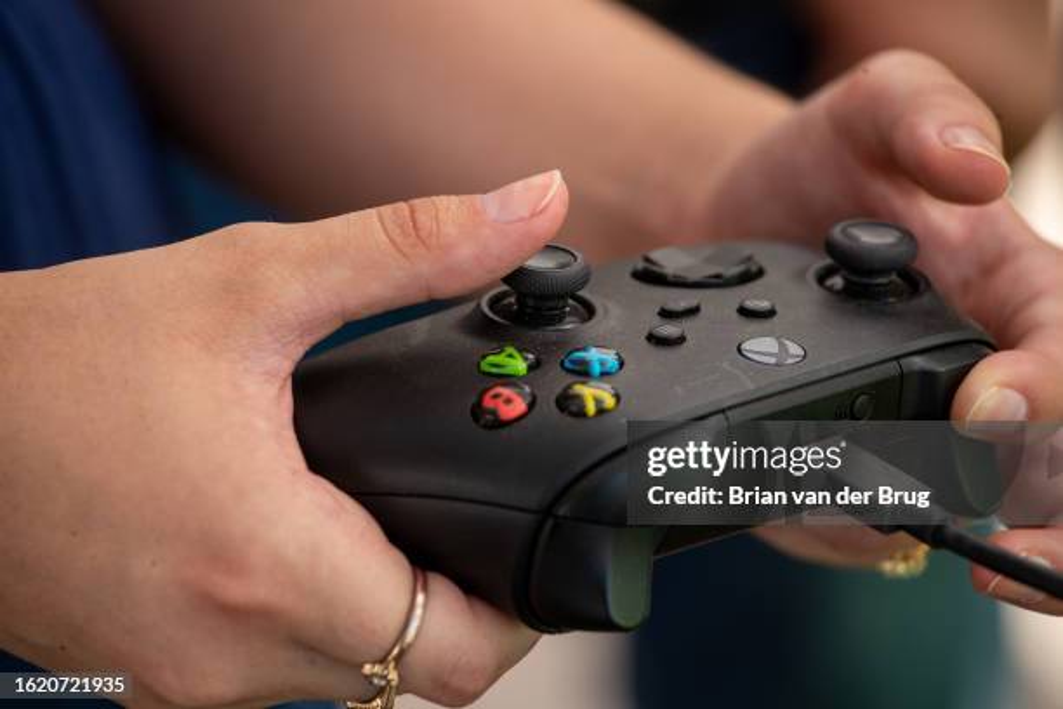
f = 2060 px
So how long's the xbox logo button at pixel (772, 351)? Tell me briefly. 13 millimetres.
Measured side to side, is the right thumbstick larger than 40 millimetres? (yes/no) No.
